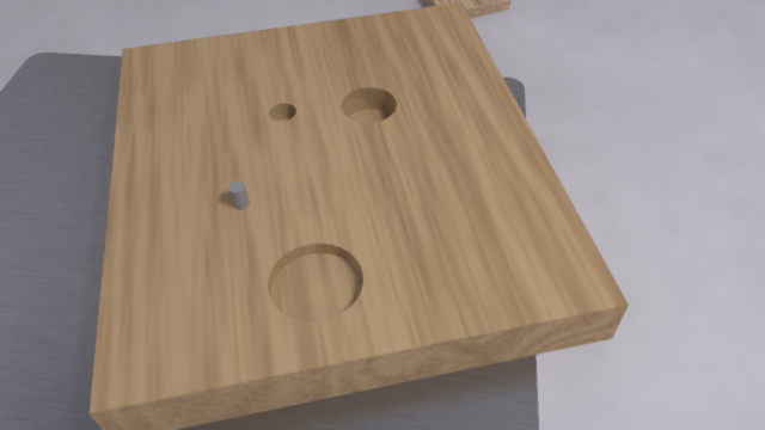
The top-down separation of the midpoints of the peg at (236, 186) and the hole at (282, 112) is 2.4 inches.
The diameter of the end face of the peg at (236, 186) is 0.3 inches.
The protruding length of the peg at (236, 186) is 0.4 inches.
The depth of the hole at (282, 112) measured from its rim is 0.4 inches.
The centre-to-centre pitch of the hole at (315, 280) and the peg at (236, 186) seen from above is 2.1 inches.
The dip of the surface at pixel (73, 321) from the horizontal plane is 0°.
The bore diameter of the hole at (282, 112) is 0.5 inches.
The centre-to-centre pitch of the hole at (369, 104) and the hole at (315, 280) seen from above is 4.2 inches.
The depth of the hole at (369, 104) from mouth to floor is 0.5 inches.
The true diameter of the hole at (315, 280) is 1.4 inches.
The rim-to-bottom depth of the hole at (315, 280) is 0.3 inches.
